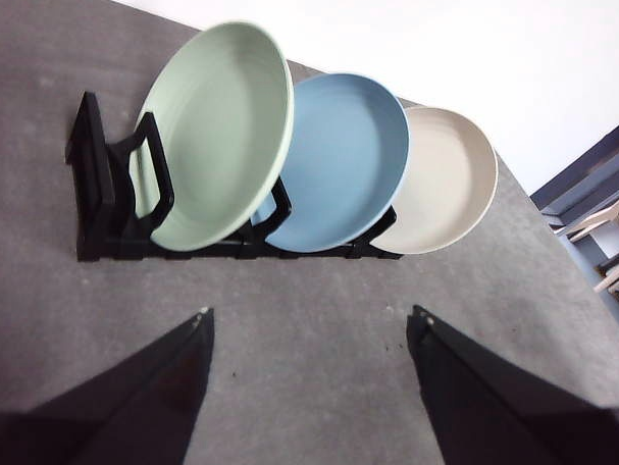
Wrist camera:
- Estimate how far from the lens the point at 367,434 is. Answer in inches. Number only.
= 17.2
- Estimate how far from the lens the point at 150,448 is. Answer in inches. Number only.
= 3.7
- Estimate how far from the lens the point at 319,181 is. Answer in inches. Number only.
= 19.5
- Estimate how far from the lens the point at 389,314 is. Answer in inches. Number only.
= 21.8
